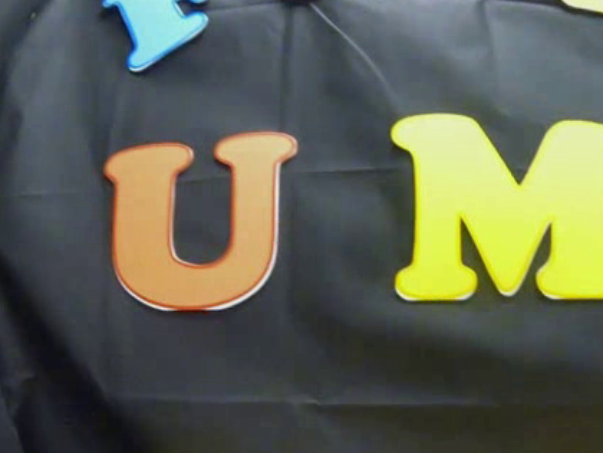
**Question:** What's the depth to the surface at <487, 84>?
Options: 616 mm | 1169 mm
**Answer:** 616 mm

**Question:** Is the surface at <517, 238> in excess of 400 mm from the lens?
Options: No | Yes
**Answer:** Yes

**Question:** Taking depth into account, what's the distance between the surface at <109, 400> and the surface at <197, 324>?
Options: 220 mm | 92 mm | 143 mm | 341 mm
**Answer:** 220 mm

